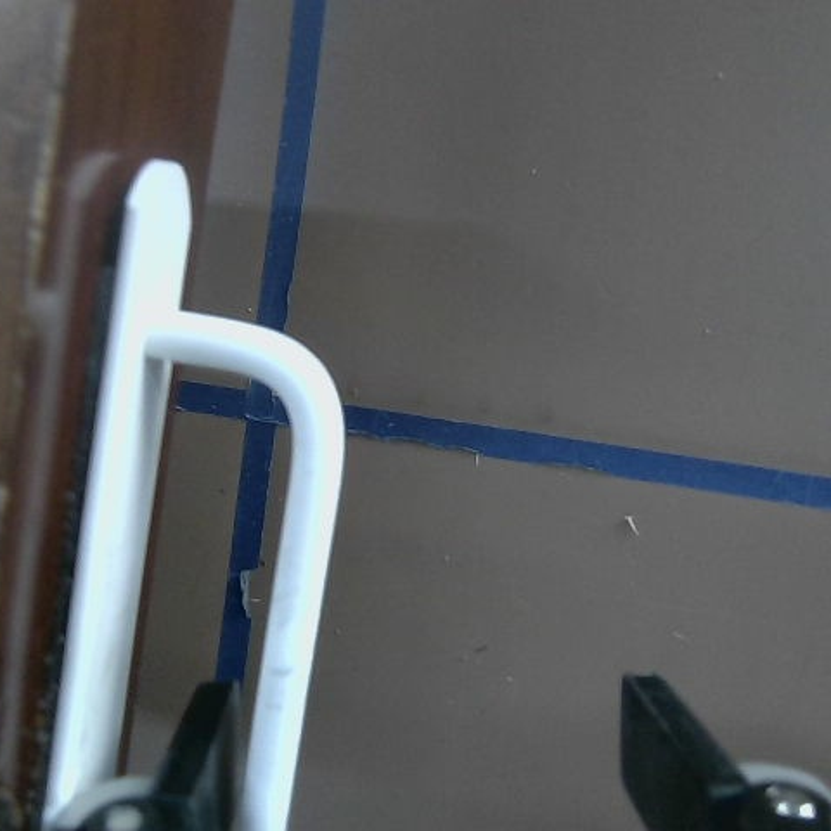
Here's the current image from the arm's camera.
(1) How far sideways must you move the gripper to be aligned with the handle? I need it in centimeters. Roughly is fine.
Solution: left by 4
